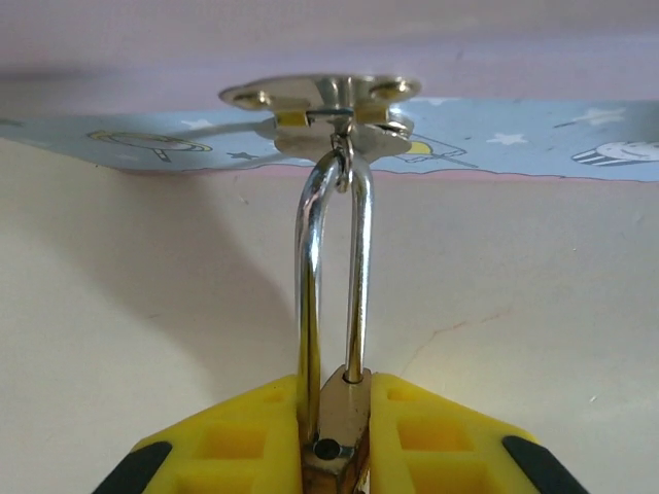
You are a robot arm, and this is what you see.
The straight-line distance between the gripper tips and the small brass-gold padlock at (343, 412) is 0.01 m.
